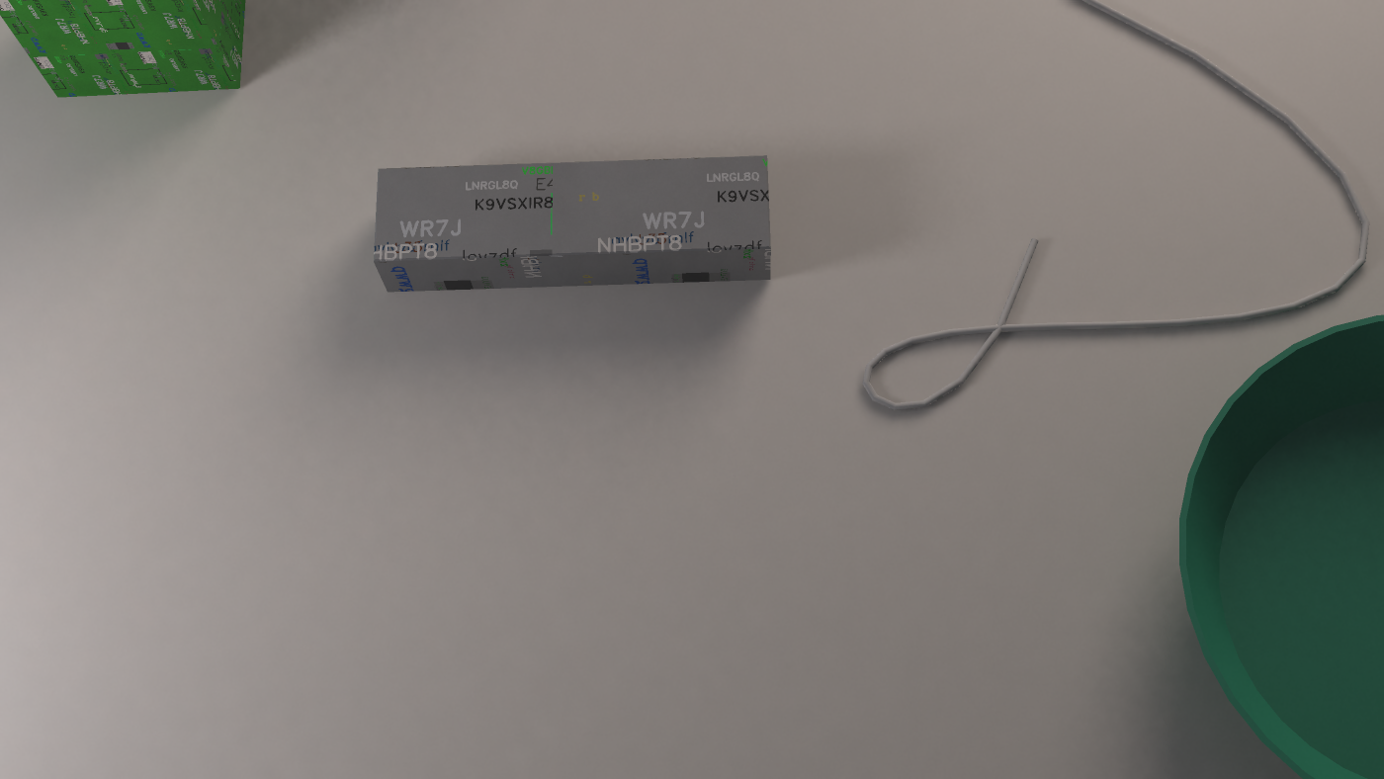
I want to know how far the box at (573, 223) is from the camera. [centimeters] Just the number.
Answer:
87.0
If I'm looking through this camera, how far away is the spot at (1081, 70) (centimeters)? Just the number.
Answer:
93.4
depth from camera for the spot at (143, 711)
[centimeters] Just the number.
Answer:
82.9
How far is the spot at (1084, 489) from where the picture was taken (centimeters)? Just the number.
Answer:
85.2
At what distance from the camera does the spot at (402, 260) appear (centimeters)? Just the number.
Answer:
86.7
